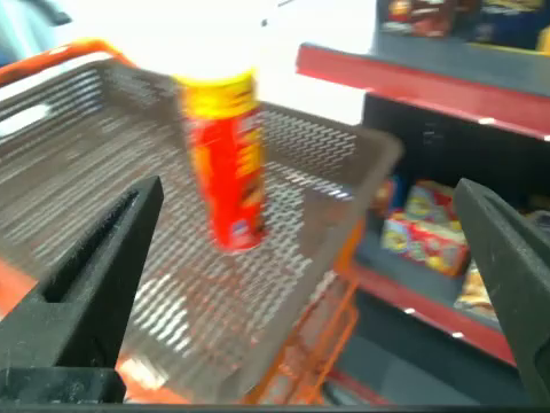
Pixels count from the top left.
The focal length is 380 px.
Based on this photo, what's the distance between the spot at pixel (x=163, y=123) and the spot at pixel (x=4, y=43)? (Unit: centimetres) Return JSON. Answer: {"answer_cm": 135.9}
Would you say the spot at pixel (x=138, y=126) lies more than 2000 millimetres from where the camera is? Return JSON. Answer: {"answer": false}
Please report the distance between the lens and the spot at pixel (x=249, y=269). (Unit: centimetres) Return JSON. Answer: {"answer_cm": 42.1}
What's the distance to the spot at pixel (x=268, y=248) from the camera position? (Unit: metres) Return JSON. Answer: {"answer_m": 0.438}
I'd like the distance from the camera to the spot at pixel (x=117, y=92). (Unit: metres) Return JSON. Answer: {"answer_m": 0.641}
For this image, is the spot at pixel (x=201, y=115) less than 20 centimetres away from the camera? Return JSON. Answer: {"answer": false}
